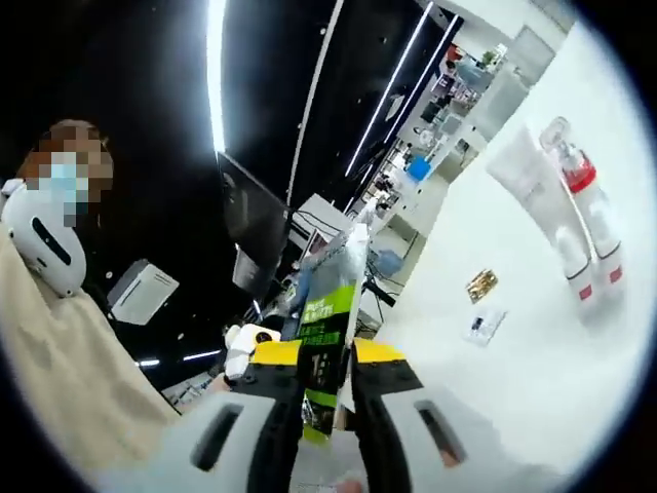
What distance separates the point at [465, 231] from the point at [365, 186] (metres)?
5.1 meters

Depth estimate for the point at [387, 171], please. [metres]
5.2 meters

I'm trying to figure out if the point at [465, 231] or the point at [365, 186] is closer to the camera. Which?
The point at [465, 231]

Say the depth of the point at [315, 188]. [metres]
5.1 meters

